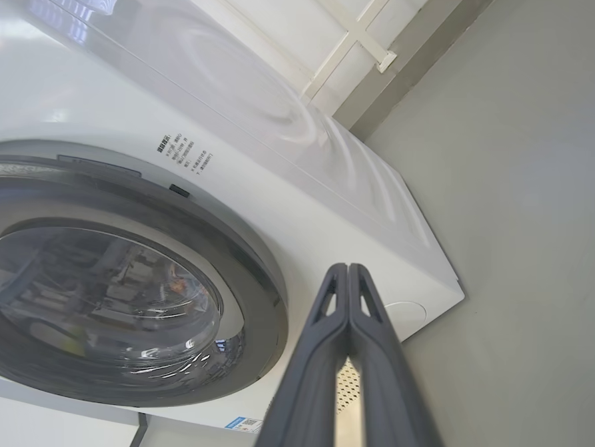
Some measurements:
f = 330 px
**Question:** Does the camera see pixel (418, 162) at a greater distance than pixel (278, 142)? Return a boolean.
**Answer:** True

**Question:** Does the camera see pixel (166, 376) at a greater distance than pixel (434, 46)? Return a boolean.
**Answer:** False

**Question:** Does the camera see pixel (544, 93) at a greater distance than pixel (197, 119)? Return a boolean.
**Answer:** True

